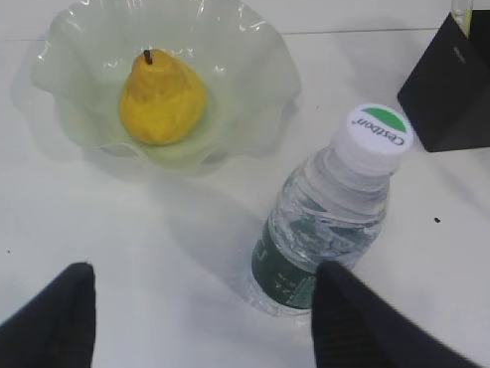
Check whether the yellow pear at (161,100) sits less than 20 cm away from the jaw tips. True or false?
False

